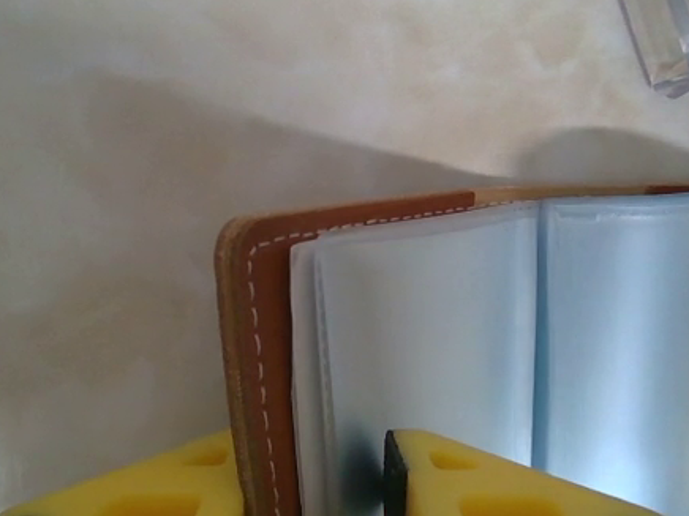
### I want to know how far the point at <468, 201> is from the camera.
10.8 centimetres.

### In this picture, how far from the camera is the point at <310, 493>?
7.7 centimetres.

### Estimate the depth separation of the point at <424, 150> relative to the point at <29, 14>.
2.5 centimetres.

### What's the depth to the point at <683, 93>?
13.1 centimetres.

